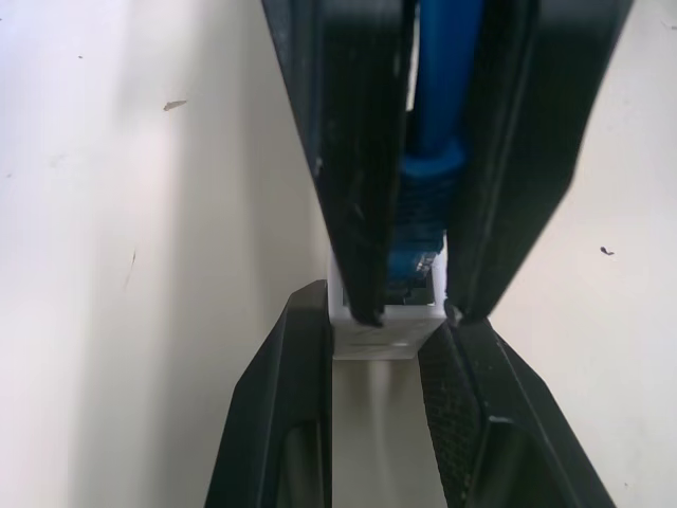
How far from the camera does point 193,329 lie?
10.1 cm

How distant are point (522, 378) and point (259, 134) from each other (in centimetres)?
9.1

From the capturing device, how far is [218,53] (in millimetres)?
126

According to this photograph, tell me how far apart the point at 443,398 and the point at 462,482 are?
0.01m

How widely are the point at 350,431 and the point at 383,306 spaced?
4.3 cm

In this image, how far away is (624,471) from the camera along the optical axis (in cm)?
9.1

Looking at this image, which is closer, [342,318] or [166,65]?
[342,318]

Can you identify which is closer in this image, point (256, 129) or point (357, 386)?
point (357, 386)

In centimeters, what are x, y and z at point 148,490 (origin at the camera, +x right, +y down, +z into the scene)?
(-4.1, 5.1, 9.0)

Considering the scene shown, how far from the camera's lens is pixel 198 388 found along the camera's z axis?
96 millimetres

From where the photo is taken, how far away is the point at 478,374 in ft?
0.21

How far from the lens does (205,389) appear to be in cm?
9.6

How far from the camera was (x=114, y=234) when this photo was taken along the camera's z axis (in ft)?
0.36

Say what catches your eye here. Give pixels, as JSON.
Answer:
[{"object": "small white boxy coupler", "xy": [385, 316]}]

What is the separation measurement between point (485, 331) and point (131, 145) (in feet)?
0.34

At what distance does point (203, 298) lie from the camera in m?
0.10

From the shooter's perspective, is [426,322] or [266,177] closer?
[426,322]

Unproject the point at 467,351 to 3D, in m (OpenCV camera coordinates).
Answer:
(0.021, 0.015, 0.067)
